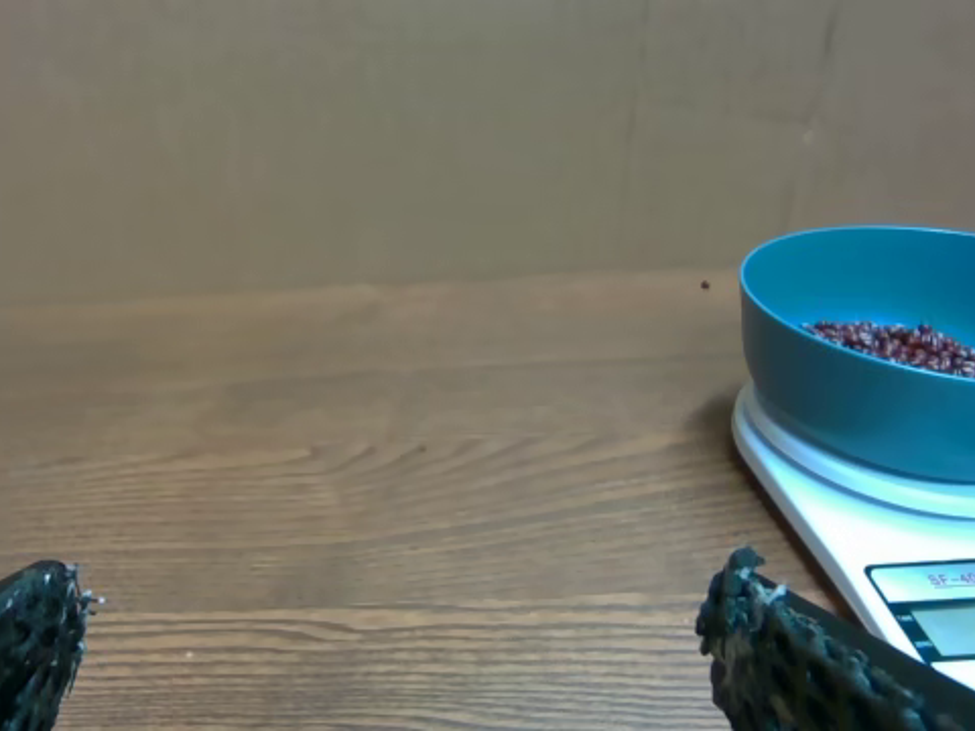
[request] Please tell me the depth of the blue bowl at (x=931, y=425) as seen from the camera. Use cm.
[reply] 25.8 cm
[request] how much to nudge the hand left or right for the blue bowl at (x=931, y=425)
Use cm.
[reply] Right by 20.9 cm
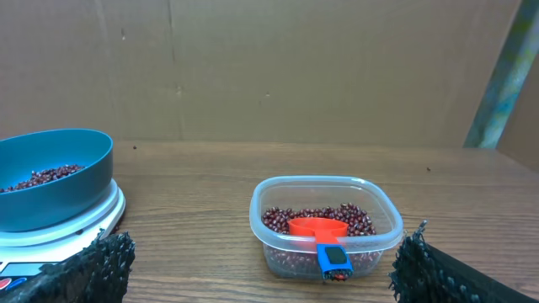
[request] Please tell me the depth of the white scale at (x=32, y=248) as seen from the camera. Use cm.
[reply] 29.4 cm
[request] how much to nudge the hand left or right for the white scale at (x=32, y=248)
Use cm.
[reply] Left by 25.6 cm
